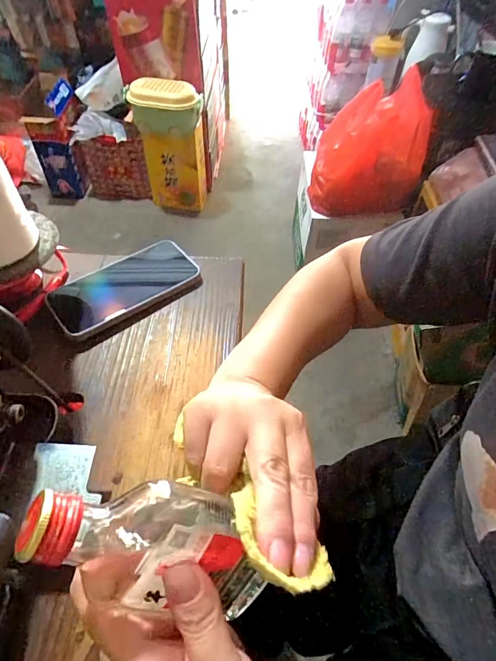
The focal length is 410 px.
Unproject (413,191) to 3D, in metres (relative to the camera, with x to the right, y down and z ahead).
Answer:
(0.474, -0.401, 1.171)

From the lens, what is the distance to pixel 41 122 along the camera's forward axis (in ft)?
4.892

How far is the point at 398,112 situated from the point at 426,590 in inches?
41.52

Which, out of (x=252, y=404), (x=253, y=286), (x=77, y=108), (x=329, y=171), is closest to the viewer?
(x=252, y=404)

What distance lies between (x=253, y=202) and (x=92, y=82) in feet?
2.447

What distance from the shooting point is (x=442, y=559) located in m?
0.374

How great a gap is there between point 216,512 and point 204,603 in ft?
0.128

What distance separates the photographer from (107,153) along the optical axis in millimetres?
1617

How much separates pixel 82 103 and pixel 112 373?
1477mm

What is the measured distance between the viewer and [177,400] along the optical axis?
1.176 ft

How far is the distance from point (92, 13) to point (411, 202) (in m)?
1.345

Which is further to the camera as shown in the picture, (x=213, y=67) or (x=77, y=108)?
(x=213, y=67)

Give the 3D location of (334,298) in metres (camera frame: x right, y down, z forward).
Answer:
(0.088, -0.033, 0.414)

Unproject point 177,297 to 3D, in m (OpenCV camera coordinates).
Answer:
(-0.075, -0.036, 0.433)

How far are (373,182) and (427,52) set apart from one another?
0.657 metres

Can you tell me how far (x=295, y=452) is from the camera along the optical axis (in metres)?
0.243

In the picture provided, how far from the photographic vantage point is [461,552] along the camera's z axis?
1.219 feet

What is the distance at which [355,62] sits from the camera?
5.051ft

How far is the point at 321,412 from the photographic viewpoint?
112.4 centimetres

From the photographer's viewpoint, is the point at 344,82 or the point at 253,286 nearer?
the point at 253,286

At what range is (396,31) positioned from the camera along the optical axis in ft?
4.670

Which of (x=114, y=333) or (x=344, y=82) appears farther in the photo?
(x=344, y=82)

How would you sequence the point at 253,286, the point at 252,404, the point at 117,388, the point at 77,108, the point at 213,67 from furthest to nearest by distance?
the point at 213,67 → the point at 77,108 → the point at 253,286 → the point at 117,388 → the point at 252,404
